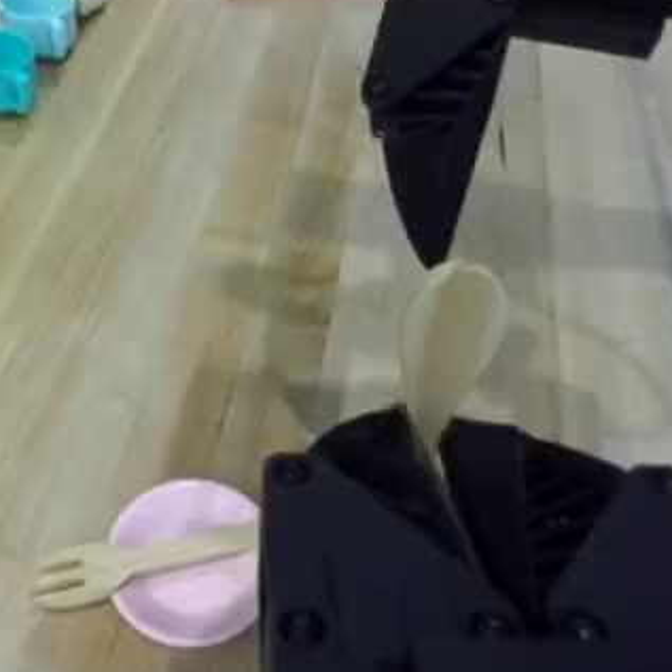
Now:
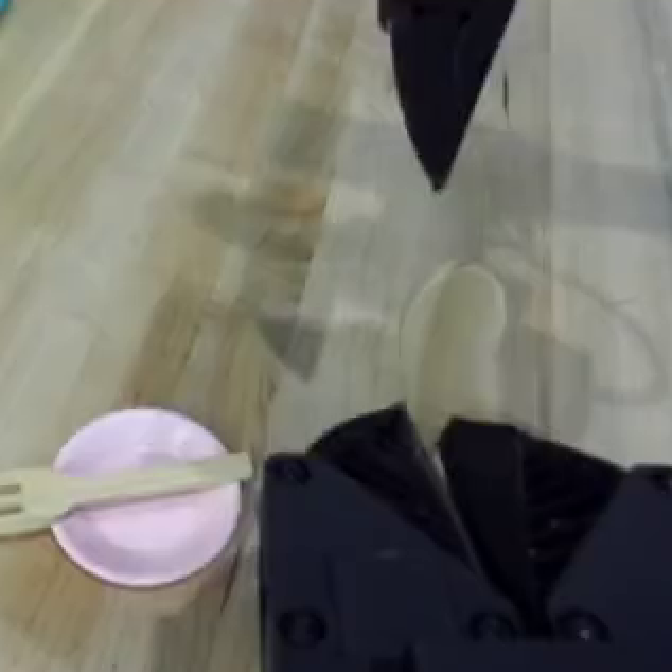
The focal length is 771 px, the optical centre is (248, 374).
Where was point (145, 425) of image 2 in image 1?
[188, 495]
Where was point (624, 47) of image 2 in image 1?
[614, 88]
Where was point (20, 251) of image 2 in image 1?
[63, 337]
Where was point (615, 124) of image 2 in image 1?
[610, 165]
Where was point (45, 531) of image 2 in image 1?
[105, 601]
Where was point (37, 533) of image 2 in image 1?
[98, 603]
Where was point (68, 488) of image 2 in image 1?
[124, 560]
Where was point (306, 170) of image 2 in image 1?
[319, 238]
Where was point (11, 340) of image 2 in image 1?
[61, 422]
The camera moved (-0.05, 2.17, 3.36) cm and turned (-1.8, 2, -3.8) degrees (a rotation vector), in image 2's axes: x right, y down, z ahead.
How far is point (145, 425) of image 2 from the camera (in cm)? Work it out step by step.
Same point in image 1: (188, 495)
Lens distortion: small
With the camera's turn undone = (188, 495) rotated by (1.8, -2, 3.8) degrees = (154, 466)
Parallax in y = 466 - 425 = 41 px
Pixels from centre = 466 - 374 = 92 px
Depth = (focal length × move down - pixels from centre × move ahead) / parallax = (771 × 2.17 - 92 × 3.36) / 41 = (1673.07 - 309.12) / 41 = 1363.95 / 41 = 33.3 cm
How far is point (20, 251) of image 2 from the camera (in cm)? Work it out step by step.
Same point in image 1: (63, 337)
Lens distortion: small
With the camera's turn undone = (63, 337) rotated by (1.8, -2, 3.8) degrees = (38, 299)
Parallax in y = 299 - 251 = 48 px
Pixels from centre = 299 - 374 = -75 px
Depth = (focal length × move down - pixels from centre × move ahead) / parallax = (771 × 2.17 - (-75) × 3.36) / 48 = (1673.07 - (-252)) / 48 = 1925.07 / 48 = 40.1 cm
